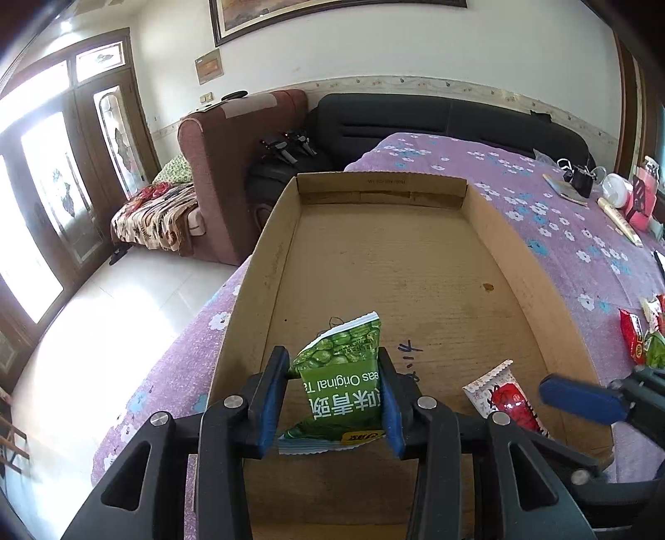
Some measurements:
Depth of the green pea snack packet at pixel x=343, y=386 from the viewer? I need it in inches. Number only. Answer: 3.5
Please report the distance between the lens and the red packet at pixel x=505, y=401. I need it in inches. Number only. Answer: 3.9
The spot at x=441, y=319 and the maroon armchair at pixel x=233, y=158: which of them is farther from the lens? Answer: maroon armchair at pixel x=233, y=158
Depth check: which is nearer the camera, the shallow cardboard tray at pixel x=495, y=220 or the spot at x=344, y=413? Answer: spot at x=344, y=413
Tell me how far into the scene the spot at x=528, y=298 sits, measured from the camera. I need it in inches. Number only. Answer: 6.1
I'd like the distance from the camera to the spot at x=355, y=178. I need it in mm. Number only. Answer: 263
